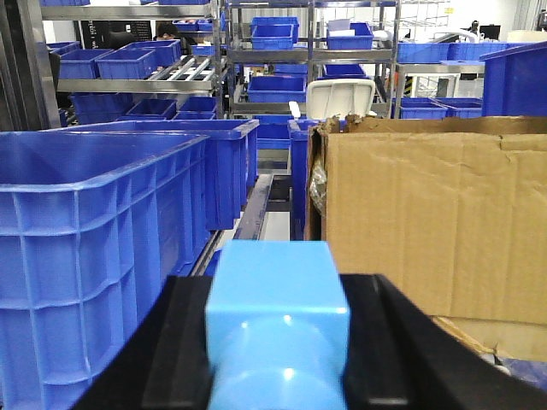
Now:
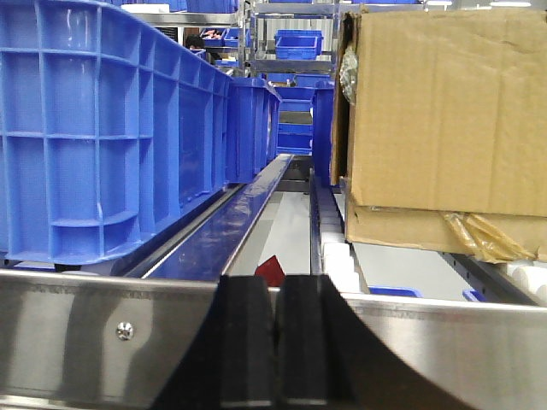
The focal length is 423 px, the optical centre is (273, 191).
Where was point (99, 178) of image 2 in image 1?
[85, 334]
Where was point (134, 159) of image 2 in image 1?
[117, 296]
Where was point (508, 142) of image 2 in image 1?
[467, 254]
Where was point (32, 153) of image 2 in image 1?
[19, 319]
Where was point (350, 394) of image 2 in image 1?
on the gripper
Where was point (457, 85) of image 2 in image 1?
[419, 203]
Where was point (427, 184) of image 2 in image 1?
hidden
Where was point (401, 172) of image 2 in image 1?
hidden
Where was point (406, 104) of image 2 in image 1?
[373, 219]
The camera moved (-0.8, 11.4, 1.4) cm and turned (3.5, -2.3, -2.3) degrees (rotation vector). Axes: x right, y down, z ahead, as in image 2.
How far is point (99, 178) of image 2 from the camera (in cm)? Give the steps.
Match in image 1: (85, 334)
Lens distortion: small
With the camera's turn undone = (85, 334) rotated by (-3.5, 2.3, 2.3) degrees = (95, 353)
Disparity in y = 353 - 178 = 175 px
Pixels from centre = 353 - 191 = 162 px
Depth = (focal length * move down - pixels from centre * move ahead) / disparity = (423 * 11.4 - 162 * 1.4) / 175 = (4822.2 - 226.8) / 175 = 4595.4 / 175 = 26.3 cm
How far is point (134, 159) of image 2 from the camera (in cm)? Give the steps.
Match in image 1: (117, 296)
Lens distortion: small
With the camera's turn undone = (117, 296) rotated by (-3.5, 2.3, 2.3) degrees = (129, 316)
Disparity in y = 316 - 159 = 157 px
Pixels from centre = 316 - 191 = 125 px
Depth = (focal length * move down - pixels from centre * move ahead) / disparity = (423 * 11.4 - 125 * 1.4) / 157 = (4822.2 - 175) / 157 = 4647.2 / 157 = 29.6 cm
